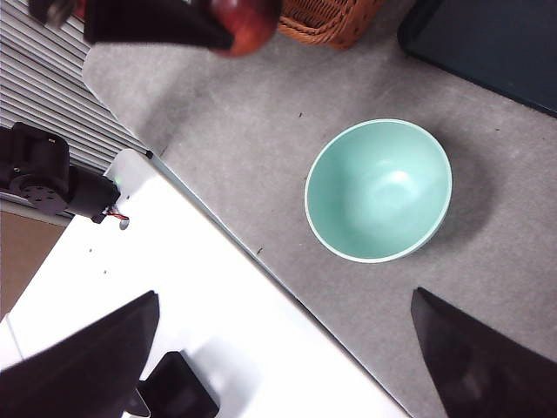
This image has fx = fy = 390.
Compared with the jaws, the bowl @ (378, 189) is off to the right.
Relative to where the gripper currently aims, the plum @ (247, 22) lies 2cm to the left and 9cm up.
The forward distance from the fingertips along the tool axis to the plum @ (247, 22) is 12cm.
Only counting the approach direction, the bowl @ (378, 189) is forward of the fingertip plane by 24cm.
